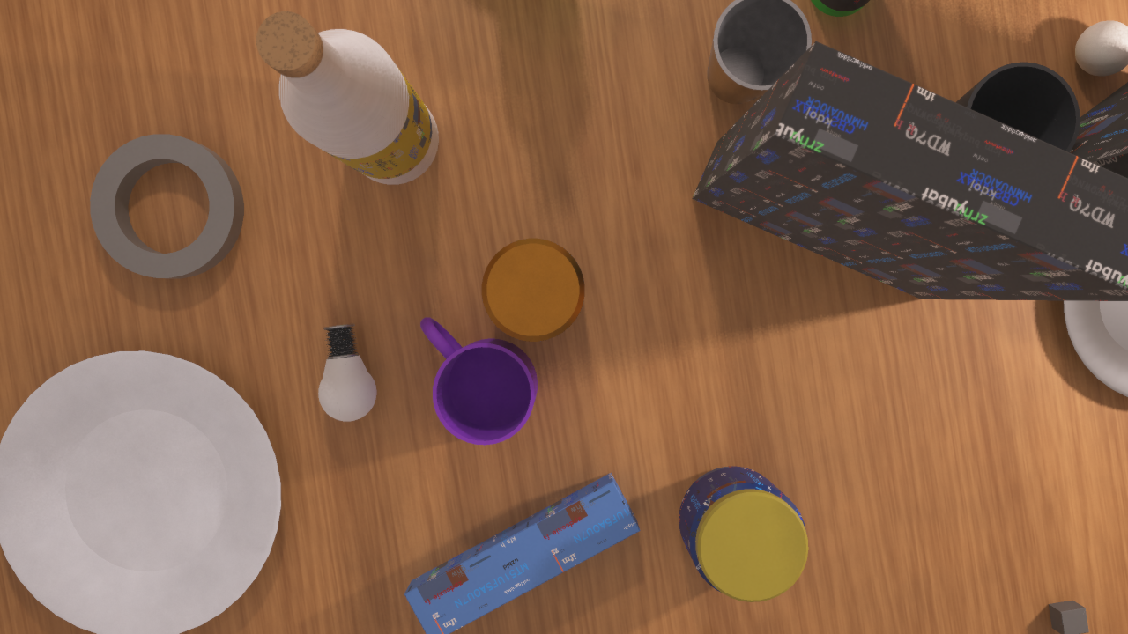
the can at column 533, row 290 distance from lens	26.8 in
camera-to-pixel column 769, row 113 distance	20.9 in
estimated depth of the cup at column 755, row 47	30.4 in
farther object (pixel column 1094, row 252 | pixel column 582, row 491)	Pixel column 582, row 491
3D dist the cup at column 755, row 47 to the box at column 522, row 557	17.7 in
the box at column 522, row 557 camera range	29.8 in
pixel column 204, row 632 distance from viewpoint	31.4 in
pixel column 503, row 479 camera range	31.2 in
